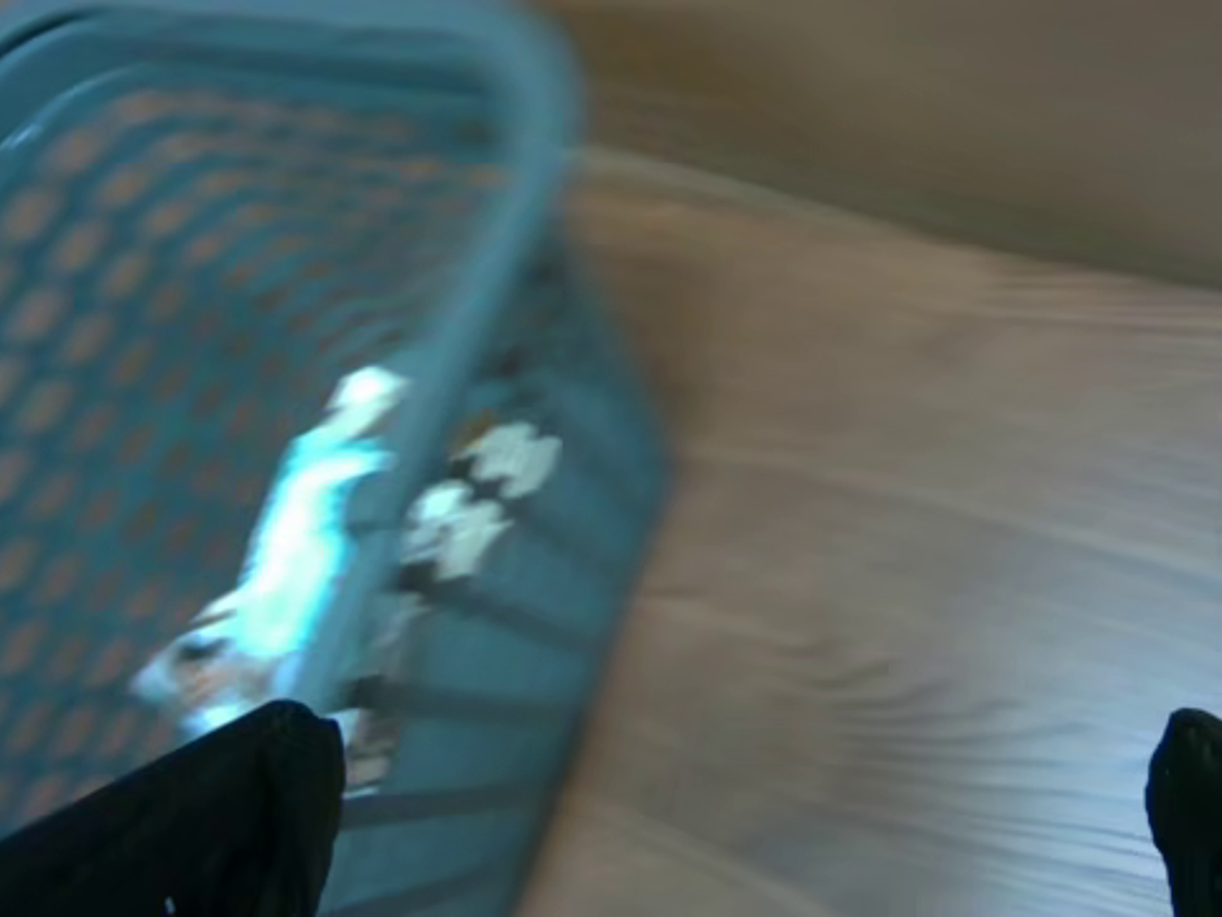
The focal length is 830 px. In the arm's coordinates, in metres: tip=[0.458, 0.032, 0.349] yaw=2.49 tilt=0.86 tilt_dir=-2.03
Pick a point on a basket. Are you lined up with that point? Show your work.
Basket: pixel (235, 187)
Where the gripper would land if lowered straight down: (870, 784)
Error right in the picture ≈ -0.289 m
Error up in the picture ≈ 0.270 m
Picture right, in the arm's axes = (cos(yaw), sin(yaw)) = (cos(2.49), sin(2.49)) = (-0.795, 0.606)
Picture up, in the arm's axes = (-sin(yaw), cos(yaw)) = (-0.606, -0.795)
Move = error right × picture right + error up × picture up = -0.289 × (-0.795, 0.606) + 0.270 × (-0.606, -0.795) = (0.066, -0.390) m
Goal = tip + move = (0.458, 0.032) + (0.066, -0.390) = (0.524, -0.358) m
Distance to move = √(0.066² + (-0.390)²) = 0.396 m
Lined up (within 0.02 m)? 0.396 ≥ 0.02, so no
